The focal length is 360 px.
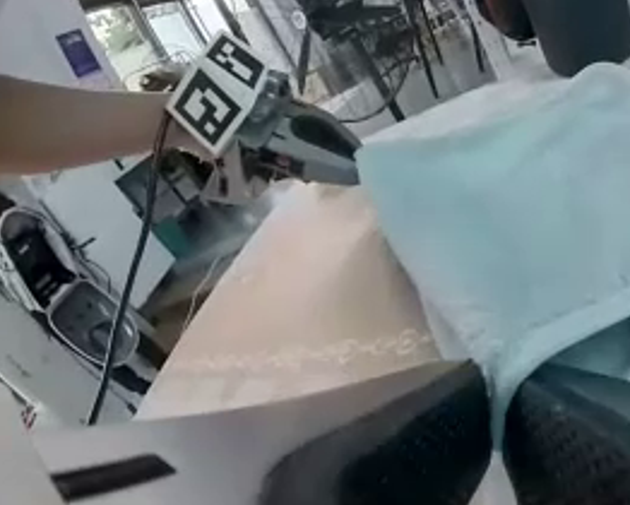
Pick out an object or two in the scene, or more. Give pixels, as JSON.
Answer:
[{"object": "towel", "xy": [590, 193]}]

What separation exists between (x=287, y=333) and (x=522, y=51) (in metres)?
0.895

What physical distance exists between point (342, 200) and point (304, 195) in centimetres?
13.8

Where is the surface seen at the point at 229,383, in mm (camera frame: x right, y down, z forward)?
(-76, 110, 335)

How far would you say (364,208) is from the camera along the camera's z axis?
437 mm

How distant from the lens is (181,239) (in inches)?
127.72

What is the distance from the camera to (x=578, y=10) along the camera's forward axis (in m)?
0.277

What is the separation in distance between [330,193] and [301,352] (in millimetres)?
302

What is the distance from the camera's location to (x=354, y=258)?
14.16 inches

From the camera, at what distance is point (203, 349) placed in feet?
1.395

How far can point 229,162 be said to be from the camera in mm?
355

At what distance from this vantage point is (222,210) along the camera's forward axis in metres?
3.645

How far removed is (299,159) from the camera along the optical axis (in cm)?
34.8

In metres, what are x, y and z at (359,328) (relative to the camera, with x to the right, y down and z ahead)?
(0.030, 0.056, 0.277)

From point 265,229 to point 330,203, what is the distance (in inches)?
5.36
